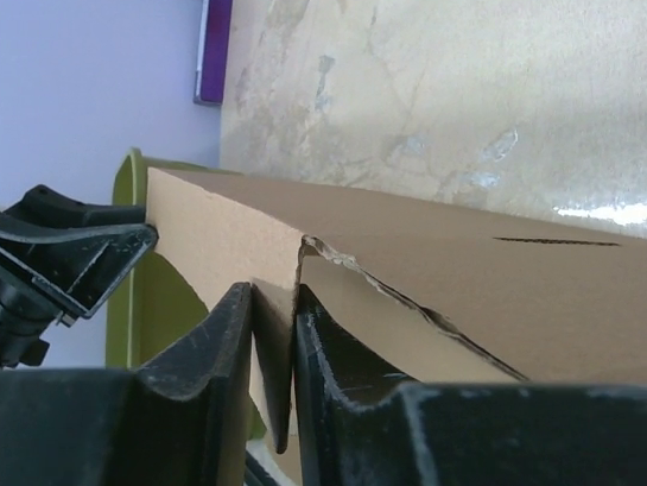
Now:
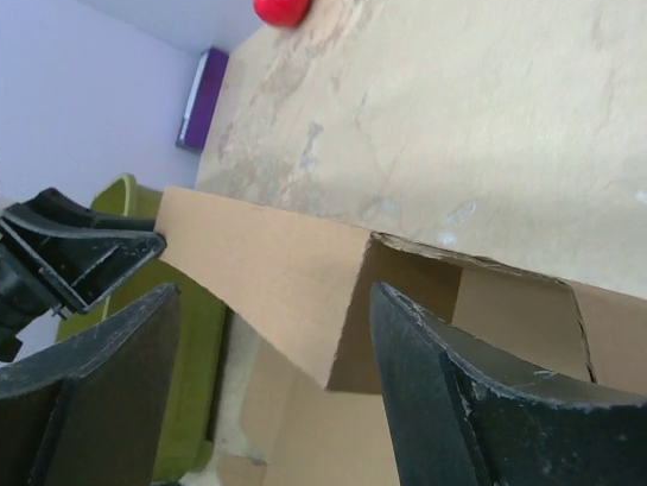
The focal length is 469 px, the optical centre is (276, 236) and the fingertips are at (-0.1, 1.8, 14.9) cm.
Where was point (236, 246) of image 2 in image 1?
[203, 241]
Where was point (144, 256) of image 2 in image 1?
[136, 251]
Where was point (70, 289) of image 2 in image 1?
[67, 296]
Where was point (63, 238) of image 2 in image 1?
[48, 243]
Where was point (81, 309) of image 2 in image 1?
[83, 315]
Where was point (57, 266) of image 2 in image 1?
[49, 274]
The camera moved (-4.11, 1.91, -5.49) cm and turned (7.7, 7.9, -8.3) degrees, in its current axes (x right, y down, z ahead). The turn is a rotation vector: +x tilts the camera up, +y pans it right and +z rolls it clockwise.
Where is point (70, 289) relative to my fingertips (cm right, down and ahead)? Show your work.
Same point in image 1: (67, 296)
Lens distortion: small
With the camera's turn undone = (67, 296) rotated by (-7.7, -7.9, 8.3) degrees = (-34, 329)
Disparity in x = -34 - 70 = -104 px
Pixels from centre = -34 - 276 = -310 px
Depth = (focal length × move right - pixels from centre × move ahead) / disparity = (469 × (-4.11) - (-310) × (-5.49)) / (-104) = (-1927.59 - 1701.9) / (-104) = -3629.49 / (-104) = 34.9 cm
Right of the camera ≈ -15.5 cm
Down from the camera ≈ 3.9 cm
Offset = (right, down, depth) - fingertips = (-15.5, 3.9, 34.9) - (-0.1, 1.8, 14.9) = (-15.4, 2.1, 20.0) cm
Between the fingers? no
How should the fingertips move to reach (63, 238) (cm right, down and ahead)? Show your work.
Same point in image 1: (48, 243)
Lens distortion: small
With the camera's turn undone = (48, 243) rotated by (-7.7, -7.9, 8.3) degrees = (-43, 268)
Disparity in x = -43 - 63 = -106 px
Pixels from centre = -43 - 276 = -319 px
Depth = (focal length × move right - pixels from centre × move ahead) / disparity = (469 × (-4.11) - (-319) × (-5.49)) / (-106) = (-1927.59 - 1751.31) / (-106) = -3678.9 / (-106) = 34.7 cm
Right of the camera = (x - centre x) × depth / focal length = (63 - 276) × 34.7 / 469 = -15.8 cm
Down from the camera = (y - centre y) × depth / focal length = (238 - 236) × 34.7 / 469 = 0.1 cm
Offset = (right, down, depth) - fingertips = (-15.8, 0.1, 34.7) - (-0.1, 1.8, 14.9) = (-15.7, -1.7, 19.8) cm
Between the fingers? no
